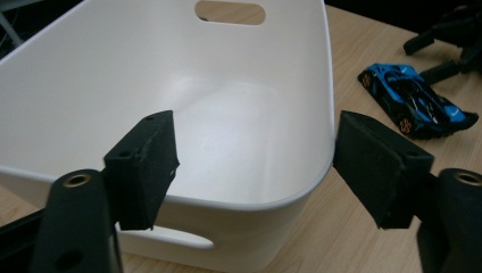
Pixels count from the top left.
> Does the car located at (428, 117) surpass 4cm in width?
a: No b: Yes
b
> Along its longest axis, how long is the car located at (428, 117)?
a: 20.3cm b: 13.1cm
b
> Tell me the distance from the viewpoint to the car located at (428, 117).
a: 27.9cm b: 18.2cm
a
> Tell me the distance from the camera to the white bin located at (127, 60).
a: 26.5cm b: 8.6cm c: 15.1cm
a
